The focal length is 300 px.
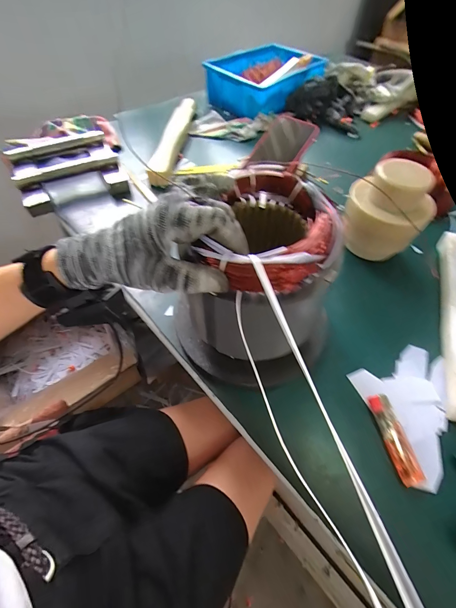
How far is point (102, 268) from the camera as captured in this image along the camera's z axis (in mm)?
243

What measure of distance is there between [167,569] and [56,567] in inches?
5.36

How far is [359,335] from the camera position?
0.391 metres

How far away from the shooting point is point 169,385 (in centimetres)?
107.4

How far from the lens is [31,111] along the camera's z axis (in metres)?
0.682

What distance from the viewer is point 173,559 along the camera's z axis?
0.382 m

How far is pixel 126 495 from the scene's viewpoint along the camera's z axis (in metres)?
0.419

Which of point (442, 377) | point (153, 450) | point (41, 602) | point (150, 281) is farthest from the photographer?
point (153, 450)

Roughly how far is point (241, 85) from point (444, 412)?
2.628 ft

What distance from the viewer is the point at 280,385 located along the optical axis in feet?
1.140

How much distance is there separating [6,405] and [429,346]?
934mm

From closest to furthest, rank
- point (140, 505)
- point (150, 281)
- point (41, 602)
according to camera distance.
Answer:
point (150, 281) < point (41, 602) < point (140, 505)

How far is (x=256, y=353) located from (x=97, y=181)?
45.7 cm

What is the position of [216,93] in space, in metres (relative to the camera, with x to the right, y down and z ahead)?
(-0.030, -0.563, 0.808)

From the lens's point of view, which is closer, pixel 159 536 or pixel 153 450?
pixel 159 536

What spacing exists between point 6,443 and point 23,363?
17.74 inches

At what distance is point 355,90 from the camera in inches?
31.54

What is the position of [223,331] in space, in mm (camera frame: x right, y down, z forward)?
(-5, 29, 316)

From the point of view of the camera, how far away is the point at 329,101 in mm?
765

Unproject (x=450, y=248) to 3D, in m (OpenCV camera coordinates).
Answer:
(0.338, -0.084, 0.458)

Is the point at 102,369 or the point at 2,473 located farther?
the point at 102,369

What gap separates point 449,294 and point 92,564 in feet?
1.804

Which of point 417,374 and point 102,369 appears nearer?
point 417,374
